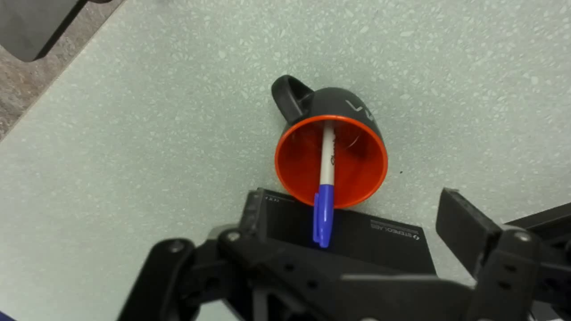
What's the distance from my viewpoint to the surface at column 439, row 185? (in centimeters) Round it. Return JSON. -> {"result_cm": 35}
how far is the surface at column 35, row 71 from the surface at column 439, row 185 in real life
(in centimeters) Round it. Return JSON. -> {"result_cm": 149}
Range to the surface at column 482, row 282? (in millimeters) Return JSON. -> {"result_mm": 85}
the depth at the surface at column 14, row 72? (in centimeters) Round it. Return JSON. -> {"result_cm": 127}
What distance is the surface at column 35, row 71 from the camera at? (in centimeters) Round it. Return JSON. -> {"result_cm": 125}
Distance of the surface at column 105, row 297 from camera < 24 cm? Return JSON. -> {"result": false}
